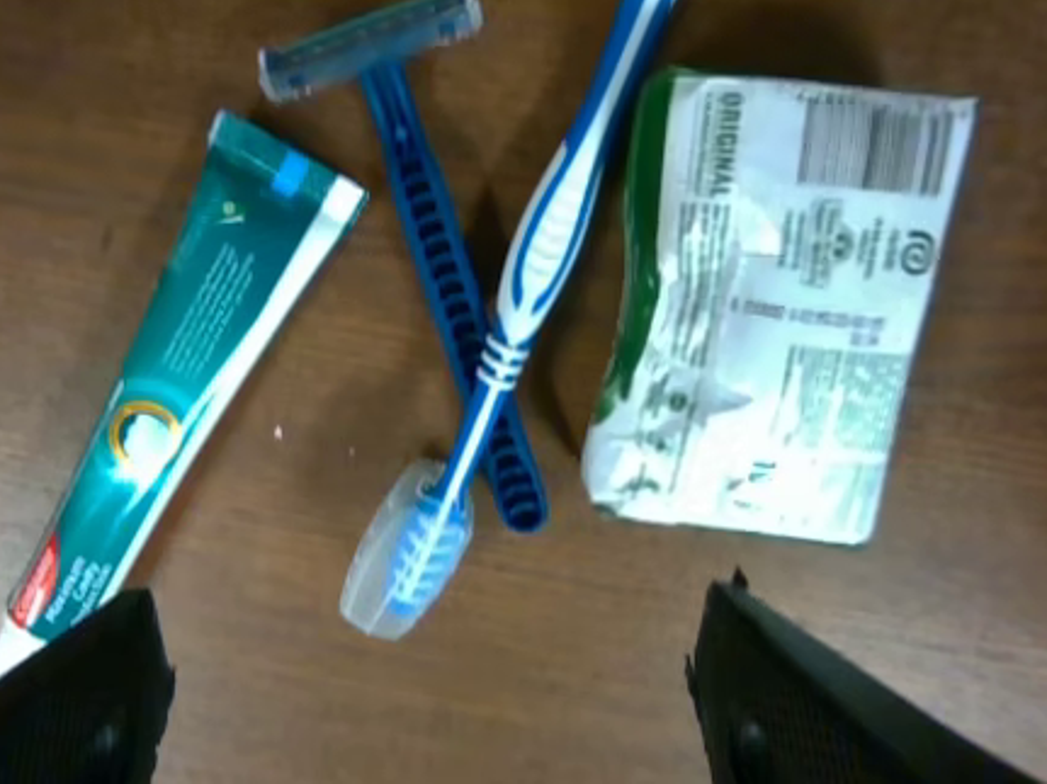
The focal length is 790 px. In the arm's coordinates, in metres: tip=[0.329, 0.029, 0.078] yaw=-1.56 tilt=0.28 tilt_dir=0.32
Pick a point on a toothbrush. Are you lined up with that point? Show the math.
Toothbrush: at (421, 530)
Where the gripper would land: (463, 448)
Error right in the image ≈ -0.008 m
Error up in the image ≈ -0.018 m
Image right, in the arm's axes = (cos(yaw), sin(yaw)) = (cos(-1.56), sin(-1.56)) = (0.011, -1.000)
Image up, in the arm's axes = (-sin(yaw), cos(yaw)) = (1.000, 0.011)
Move = error right × image right + error up × image up = -0.008 × (0.011, -1.000) + (-0.018) × (1.000, 0.011) = (-0.018, 0.008) m
New position = tip + move = (0.329, 0.029) + (-0.018, 0.008) = (0.311, 0.037) m
Distance to move = √((-0.018)² + 0.008²) = 0.01970 m
Lined up (within 0.02 m)? 0.01970 < 0.02, so yes
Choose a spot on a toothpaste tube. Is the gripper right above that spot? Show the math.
Toothpaste tube: at (275, 205)
Where the gripper would land: (463, 448)
Error right in the image ≈ -0.040 m
Error up in the image ≈ 0.048 m
Image right, in the arm's axes = (cos(yaw), sin(yaw)) = (cos(-1.56), sin(-1.56)) = (0.011, -1.000)
Image up, in the arm's axes = (-sin(yaw), cos(yaw)) = (1.000, 0.011)
Move = error right × image right + error up × image up = -0.040 × (0.011, -1.000) + 0.048 × (1.000, 0.011) = (0.048, 0.041) m
New position = tip + move = (0.329, 0.029) + (0.048, 0.041) = (0.377, 0.070) m
Distance to move = √(0.048² + 0.041²) = 0.063 m
Lined up (within 0.02 m)? 0.063 ≥ 0.02, so no
